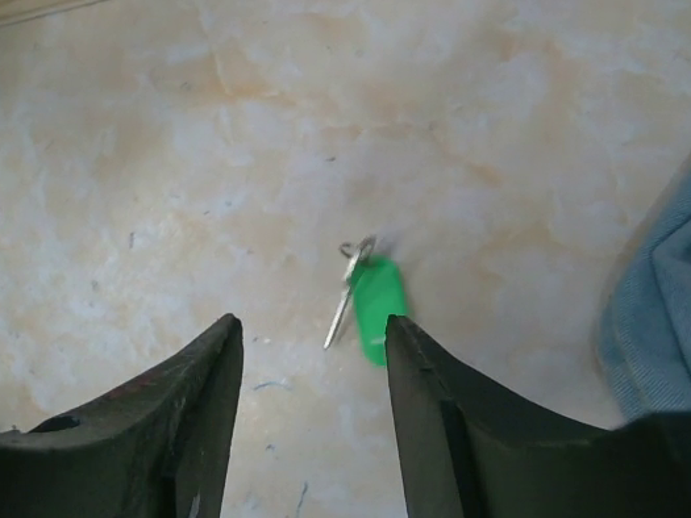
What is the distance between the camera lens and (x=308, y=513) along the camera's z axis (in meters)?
0.229

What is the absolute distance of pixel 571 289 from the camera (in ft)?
0.695

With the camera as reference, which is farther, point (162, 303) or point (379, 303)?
point (162, 303)

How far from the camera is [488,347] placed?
21.7 centimetres

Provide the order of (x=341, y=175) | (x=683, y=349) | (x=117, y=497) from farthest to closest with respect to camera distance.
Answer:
(x=341, y=175)
(x=683, y=349)
(x=117, y=497)

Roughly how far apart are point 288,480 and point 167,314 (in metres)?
0.097

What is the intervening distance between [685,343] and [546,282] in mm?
52

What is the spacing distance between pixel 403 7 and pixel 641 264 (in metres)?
0.150

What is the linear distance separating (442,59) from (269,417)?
0.180 meters

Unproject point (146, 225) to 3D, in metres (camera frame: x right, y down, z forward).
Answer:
(-0.100, -0.017, 0.257)

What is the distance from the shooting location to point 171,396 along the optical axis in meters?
0.084

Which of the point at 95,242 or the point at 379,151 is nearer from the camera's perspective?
the point at 379,151

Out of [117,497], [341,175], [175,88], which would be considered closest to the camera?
[117,497]

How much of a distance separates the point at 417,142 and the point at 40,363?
0.735ft

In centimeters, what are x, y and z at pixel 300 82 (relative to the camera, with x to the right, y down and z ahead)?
(-2.1, -8.4, 24.4)

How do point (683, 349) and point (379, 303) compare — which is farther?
point (379, 303)

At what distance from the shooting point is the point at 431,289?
0.735ft

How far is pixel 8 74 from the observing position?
28.3cm

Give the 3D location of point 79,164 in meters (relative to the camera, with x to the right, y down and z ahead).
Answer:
(-0.142, -0.050, 0.269)

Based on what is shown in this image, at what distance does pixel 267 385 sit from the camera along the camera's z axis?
238 mm

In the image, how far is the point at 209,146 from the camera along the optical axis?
25.2cm

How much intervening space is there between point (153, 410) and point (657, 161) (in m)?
0.212

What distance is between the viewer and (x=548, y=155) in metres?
0.217
